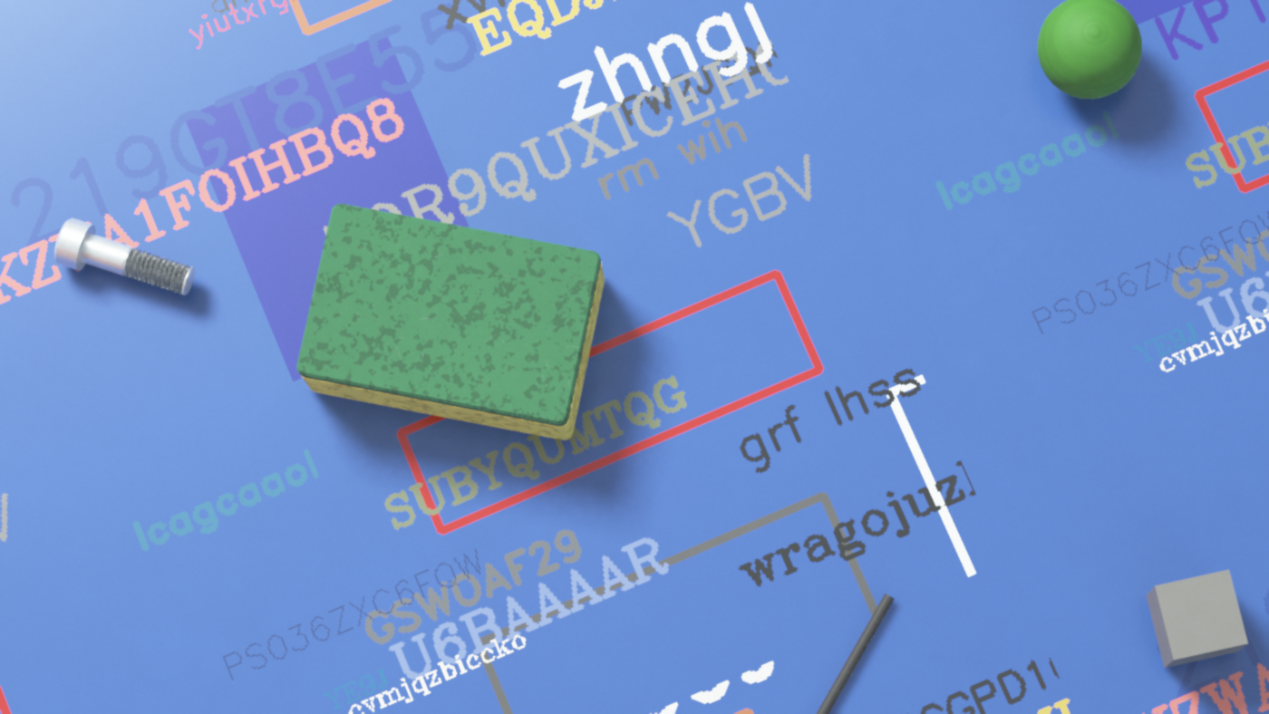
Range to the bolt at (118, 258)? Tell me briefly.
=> The z-distance from the camera to the bolt at (118, 258) is 1.3 m.
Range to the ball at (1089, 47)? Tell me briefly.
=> The z-distance from the camera to the ball at (1089, 47) is 1.3 m.
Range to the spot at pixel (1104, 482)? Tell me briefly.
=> The z-distance from the camera to the spot at pixel (1104, 482) is 1.3 m.
